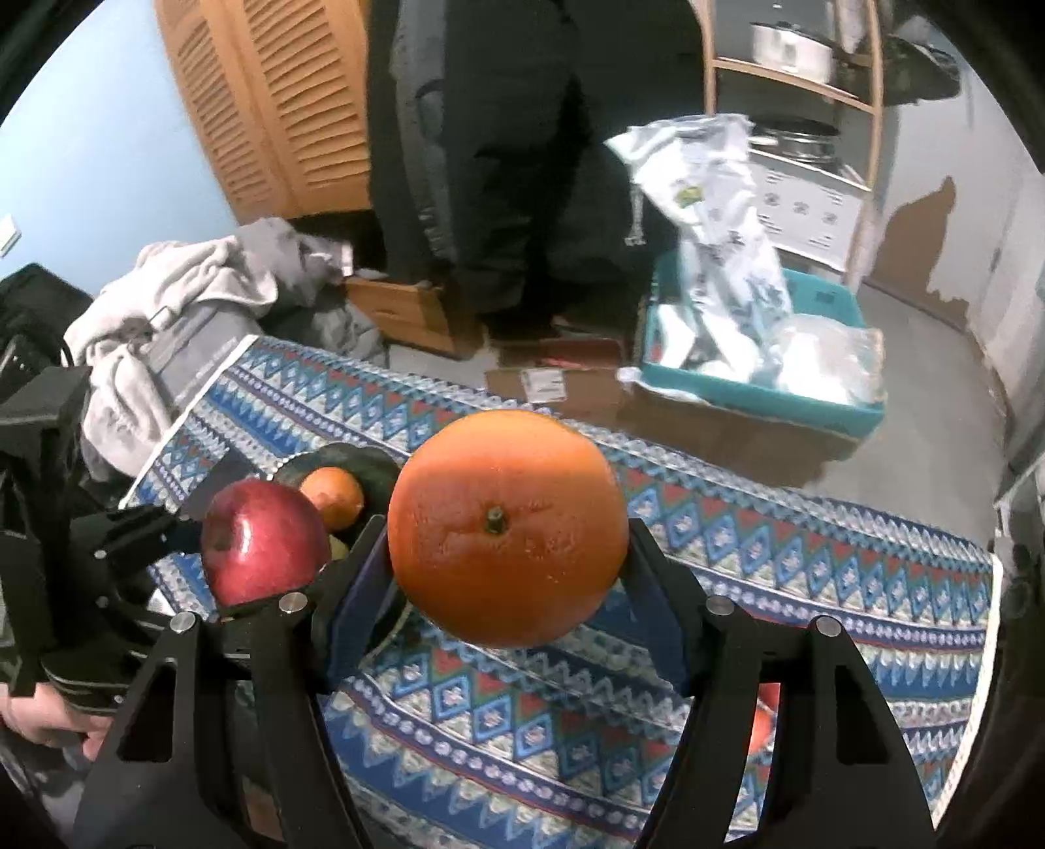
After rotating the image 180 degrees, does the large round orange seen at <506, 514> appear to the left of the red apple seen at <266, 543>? Yes.
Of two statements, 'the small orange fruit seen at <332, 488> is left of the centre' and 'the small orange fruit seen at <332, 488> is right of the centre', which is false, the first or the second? The second.
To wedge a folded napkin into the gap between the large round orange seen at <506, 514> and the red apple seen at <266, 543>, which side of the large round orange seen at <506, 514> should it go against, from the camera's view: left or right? Left.
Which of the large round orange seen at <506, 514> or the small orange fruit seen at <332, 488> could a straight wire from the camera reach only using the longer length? The small orange fruit.
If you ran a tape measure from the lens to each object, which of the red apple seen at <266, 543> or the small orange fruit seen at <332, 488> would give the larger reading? The small orange fruit.
